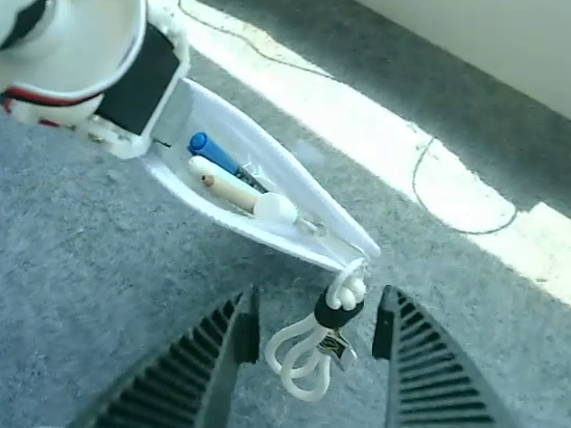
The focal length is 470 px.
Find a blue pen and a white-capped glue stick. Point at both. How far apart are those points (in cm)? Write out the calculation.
Blue pen: pixel (203, 147), depth ≈ 20.0 cm
White-capped glue stick: pixel (220, 187), depth ≈ 19.9 cm
Difference across the image ≈ 1.8 cm
Depth difference = 20.0 − 19.9 = 0.1 cm
Straight-line distance = √(difference across the image² + depth difference²) = √(1.8² + 0.1²) = 1.8 cm
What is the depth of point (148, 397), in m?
0.086
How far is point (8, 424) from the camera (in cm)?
30.4
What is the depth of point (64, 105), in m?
0.127
